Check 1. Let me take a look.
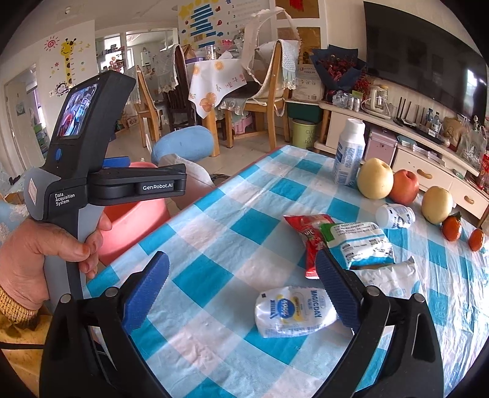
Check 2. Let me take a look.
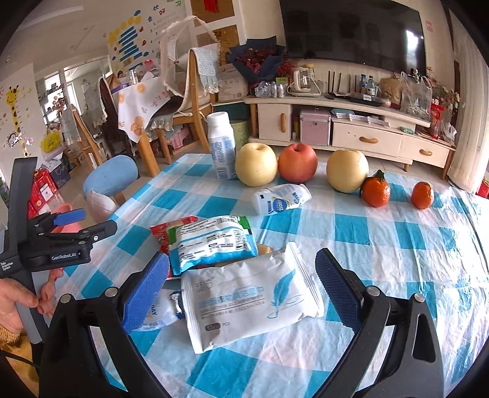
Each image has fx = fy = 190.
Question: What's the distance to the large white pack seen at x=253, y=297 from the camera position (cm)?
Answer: 16.4 cm

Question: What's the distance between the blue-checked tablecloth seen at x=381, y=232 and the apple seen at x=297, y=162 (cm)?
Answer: 18.3 cm

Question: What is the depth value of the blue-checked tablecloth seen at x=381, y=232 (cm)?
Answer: 22.0 cm

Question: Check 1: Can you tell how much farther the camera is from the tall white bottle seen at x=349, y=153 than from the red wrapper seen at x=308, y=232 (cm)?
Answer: 7.6 cm

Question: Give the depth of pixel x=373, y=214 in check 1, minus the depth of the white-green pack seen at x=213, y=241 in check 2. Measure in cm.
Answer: 7.4 cm

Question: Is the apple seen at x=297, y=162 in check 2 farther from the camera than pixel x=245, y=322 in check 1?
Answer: yes

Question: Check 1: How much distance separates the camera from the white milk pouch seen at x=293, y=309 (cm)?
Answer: 16.1 cm

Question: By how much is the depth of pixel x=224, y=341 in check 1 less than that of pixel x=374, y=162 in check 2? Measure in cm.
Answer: 98.8 cm

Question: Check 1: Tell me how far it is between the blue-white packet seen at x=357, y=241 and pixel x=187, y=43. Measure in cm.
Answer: 283.3 cm

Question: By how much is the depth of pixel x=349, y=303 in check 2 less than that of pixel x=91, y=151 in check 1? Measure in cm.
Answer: 2.7 cm

